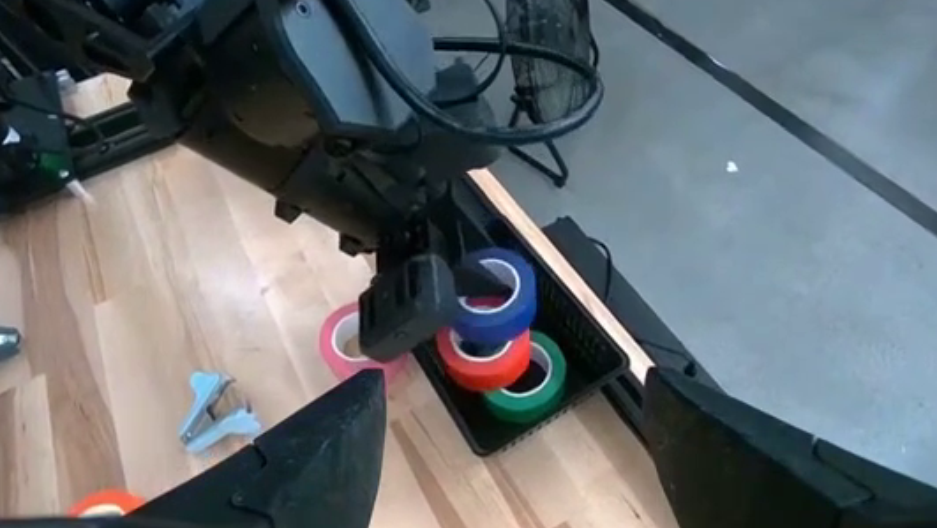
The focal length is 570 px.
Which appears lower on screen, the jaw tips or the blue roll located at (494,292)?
the jaw tips
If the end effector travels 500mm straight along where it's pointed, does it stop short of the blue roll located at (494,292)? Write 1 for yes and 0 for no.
0
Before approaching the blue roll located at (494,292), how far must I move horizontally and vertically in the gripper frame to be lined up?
right: 6mm, down: 73mm
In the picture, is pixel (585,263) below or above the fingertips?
above
